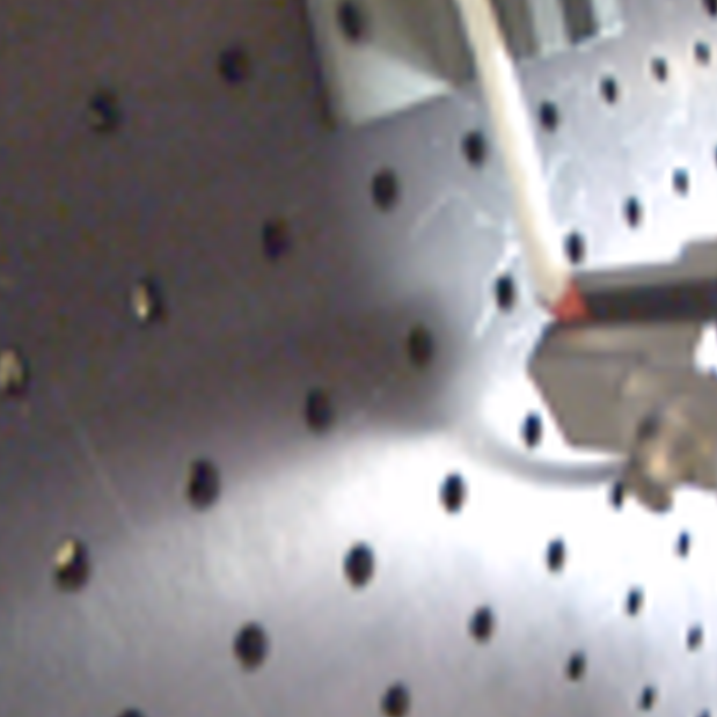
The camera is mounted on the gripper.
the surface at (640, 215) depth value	19 centimeters
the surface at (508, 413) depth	16 centimeters
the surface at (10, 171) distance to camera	11 centimeters
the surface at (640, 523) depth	19 centimeters
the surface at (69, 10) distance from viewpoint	11 centimeters
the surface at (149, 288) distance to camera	13 centimeters
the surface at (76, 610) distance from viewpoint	12 centimeters
